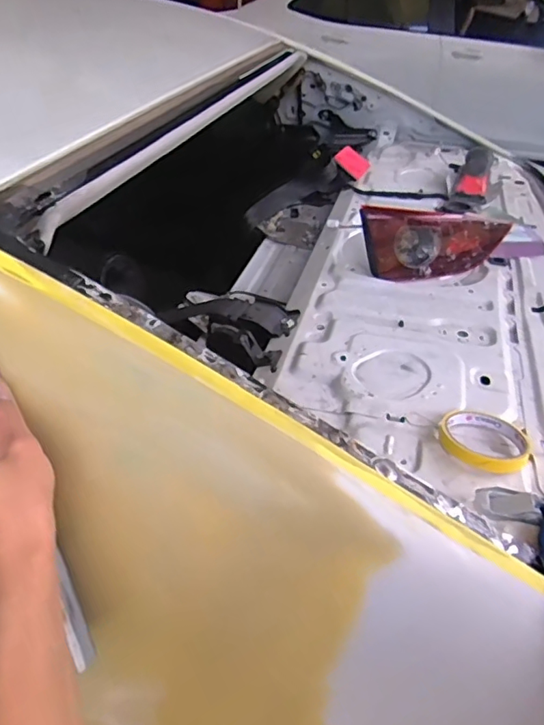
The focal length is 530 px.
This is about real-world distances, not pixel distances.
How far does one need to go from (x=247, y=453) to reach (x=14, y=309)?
207 millimetres

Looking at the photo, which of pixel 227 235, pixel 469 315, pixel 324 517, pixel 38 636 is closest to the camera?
pixel 38 636

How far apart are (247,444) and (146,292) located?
1.241 meters

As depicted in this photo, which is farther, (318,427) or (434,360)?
(434,360)

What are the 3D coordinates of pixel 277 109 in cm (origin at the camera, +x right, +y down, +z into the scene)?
(1.5, -65.2, 137.2)

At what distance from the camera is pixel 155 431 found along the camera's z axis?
1.328 feet

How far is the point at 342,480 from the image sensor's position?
39.8 cm

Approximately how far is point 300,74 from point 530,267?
76.4 centimetres

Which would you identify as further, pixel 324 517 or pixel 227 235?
pixel 227 235

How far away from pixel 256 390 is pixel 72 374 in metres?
0.142

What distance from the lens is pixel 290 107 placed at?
1.347m

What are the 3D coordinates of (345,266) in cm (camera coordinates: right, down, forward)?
(11.9, -15.5, 86.2)

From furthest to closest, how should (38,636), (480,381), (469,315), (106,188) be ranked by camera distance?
(469,315), (480,381), (106,188), (38,636)

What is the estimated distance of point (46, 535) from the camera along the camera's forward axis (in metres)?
0.332

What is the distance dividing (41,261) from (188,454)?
201mm

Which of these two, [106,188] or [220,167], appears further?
[220,167]

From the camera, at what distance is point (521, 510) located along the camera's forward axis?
0.481 meters

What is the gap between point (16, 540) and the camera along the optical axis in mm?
318

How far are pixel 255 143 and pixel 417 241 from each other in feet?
2.596

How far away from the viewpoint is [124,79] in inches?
26.26

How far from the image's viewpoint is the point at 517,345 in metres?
0.695

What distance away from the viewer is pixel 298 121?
4.489 feet

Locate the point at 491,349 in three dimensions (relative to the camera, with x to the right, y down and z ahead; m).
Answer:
(0.280, -0.016, 0.681)
